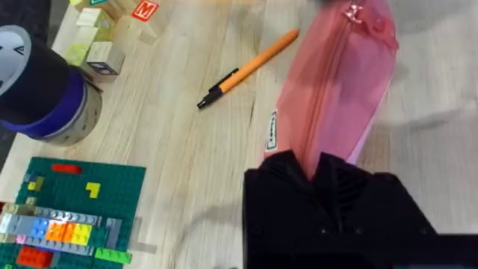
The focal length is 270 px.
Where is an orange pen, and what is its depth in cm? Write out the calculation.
Position in the image: (250, 66)
Opposite edges: (197, 106), (298, 29)
Span in the image = √((298 − 197)² + (106 − 29)²) = 127 px
Real span ≈ 14.5 cm
Depth = focal length × real span ÷ span in the image = 270 × 14.5 ÷ 127 = 30.8 cm
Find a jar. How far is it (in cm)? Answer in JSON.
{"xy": [37, 93], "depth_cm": 27.3}
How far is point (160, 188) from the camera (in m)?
0.291
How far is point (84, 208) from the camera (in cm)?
29.7
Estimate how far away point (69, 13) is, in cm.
41.3
